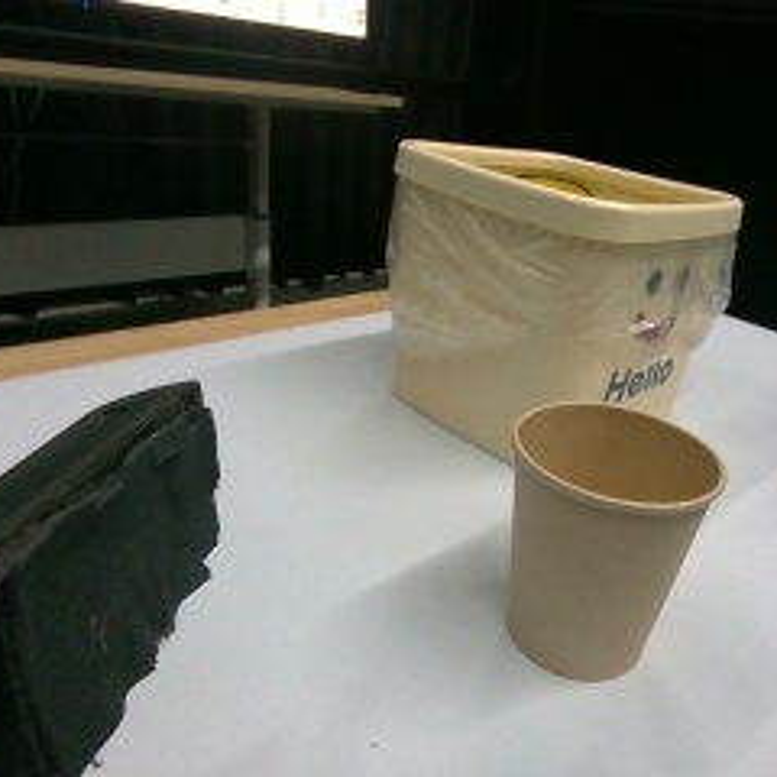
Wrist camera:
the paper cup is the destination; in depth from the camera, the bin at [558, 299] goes closer
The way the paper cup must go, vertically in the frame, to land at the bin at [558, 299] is up.
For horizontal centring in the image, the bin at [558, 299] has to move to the left.
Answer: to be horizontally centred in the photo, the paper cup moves left.
